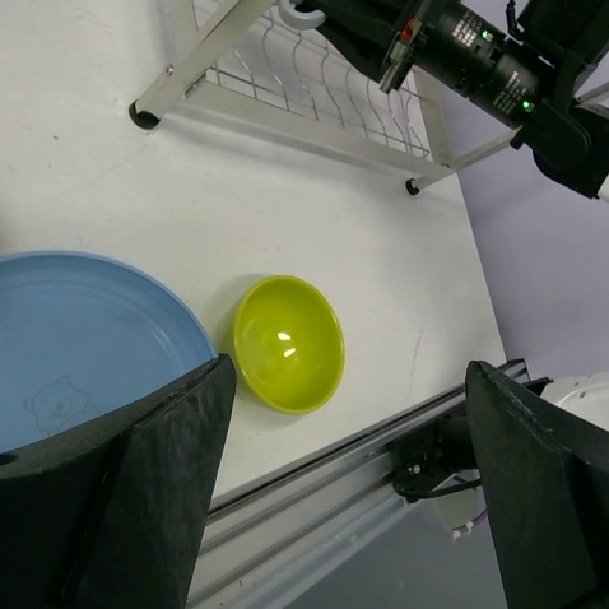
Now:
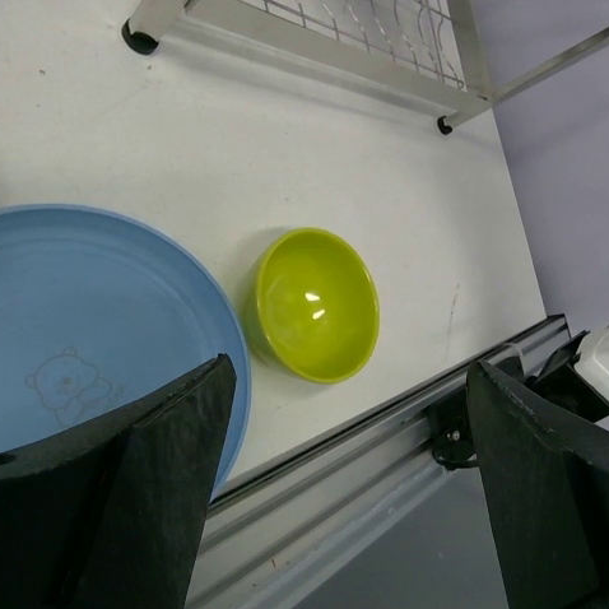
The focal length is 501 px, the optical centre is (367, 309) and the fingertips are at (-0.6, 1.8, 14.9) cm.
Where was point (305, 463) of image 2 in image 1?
[273, 490]
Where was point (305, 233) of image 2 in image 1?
[279, 280]
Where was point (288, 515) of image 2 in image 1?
[256, 538]
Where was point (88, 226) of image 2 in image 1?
[86, 270]
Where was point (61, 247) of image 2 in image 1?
[60, 288]
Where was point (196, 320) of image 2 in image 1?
[179, 354]
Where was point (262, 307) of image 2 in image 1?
[239, 344]
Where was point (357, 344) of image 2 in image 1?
[323, 379]
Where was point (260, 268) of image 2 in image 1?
[238, 309]
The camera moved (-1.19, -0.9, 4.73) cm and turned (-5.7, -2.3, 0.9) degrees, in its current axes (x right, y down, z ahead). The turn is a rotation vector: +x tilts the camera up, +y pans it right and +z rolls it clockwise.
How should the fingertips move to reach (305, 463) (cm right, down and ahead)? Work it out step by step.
In image 1: (273, 490)
Lens distortion: small
Without the rotation = (273, 490) rotated by (5.7, 2.3, -0.9) degrees = (299, 436)
Shift in y = 436 - 463 = -27 px
Pixels from centre = 436 - 309 = 127 px
Depth = (focal length · move down - pixels from centre · move ahead) / shift = (501 · (-0.9) - 127 · 4.73) / (-27) = (-450.9 - 600.71) / (-27) = -1051.61 / (-27) = 38.9 cm
Right of the camera = (x - centre x) · depth / focal length = (305 - 367) · 38.9 / 501 = -4.8 cm
Down from the camera = (y - centre y) · depth / focal length = (463 - 309) · 38.9 / 501 = 12.0 cm
Offset = (right, down, depth) - fingertips = (-4.8, 12.0, 38.9) - (-0.6, 1.8, 14.9) = (-4.2, 10.2, 24.0) cm
Between the fingers? no
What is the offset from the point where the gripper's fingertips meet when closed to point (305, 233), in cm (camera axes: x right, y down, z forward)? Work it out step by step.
In image 1: (279, 280)
Lens distortion: small
Without the rotation = (279, 280) rotated by (5.7, 2.3, -0.9) degrees = (298, 231)
Shift in x = 298 - 305 = -7 px, too small to triangulate
Depth ≈ 35.6 cm
Right of the camera = (x - centre x) · depth / focal length = (305 - 367) · 35.6 / 501 = -4.4 cm
Down from the camera = (y - centre y) · depth / focal length = (233 - 309) · 35.6 / 501 = -5.4 cm
Offset = (right, down, depth) - fingertips = (-4.4, -5.4, 35.6) - (-0.6, 1.8, 14.9) = (-3.8, -7.2, 20.7) cm
Between the fingers? no
